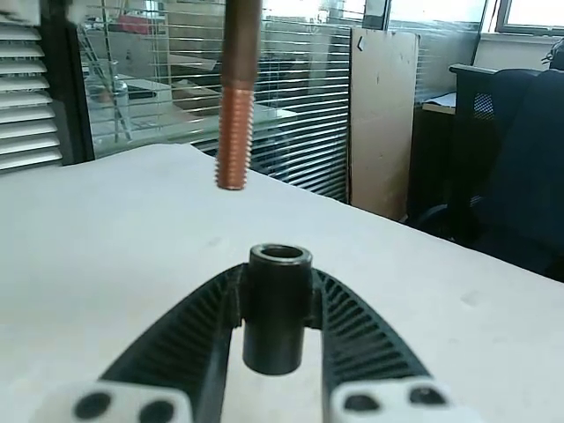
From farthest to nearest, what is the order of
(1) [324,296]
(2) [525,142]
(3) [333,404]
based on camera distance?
(2) [525,142] > (1) [324,296] > (3) [333,404]

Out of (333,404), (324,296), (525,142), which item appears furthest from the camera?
(525,142)

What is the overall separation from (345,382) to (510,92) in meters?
0.629

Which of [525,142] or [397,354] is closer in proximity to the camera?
[397,354]

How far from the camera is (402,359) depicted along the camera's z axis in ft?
0.293

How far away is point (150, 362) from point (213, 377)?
0.56 inches

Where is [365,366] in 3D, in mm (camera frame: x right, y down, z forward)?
(17, 34, 87)

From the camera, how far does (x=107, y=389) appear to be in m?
0.075

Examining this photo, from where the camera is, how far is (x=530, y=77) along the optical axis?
56.6cm

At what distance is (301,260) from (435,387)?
0.058m

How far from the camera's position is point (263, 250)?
0.451 feet

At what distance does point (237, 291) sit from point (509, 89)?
0.608m

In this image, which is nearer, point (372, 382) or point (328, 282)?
point (372, 382)

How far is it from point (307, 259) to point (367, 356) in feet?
0.144

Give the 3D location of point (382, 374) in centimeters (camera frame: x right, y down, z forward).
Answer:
(2.0, 3.5, 8.5)

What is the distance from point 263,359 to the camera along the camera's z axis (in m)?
0.132

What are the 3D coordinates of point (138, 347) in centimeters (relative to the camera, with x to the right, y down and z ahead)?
(-3.4, 3.1, 9.0)

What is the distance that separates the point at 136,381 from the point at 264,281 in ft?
0.173

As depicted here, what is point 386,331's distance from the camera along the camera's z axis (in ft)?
0.326

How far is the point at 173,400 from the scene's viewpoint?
73 mm

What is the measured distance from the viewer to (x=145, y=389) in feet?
0.249

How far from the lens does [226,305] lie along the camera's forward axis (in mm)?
114

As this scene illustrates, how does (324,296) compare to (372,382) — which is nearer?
(372,382)
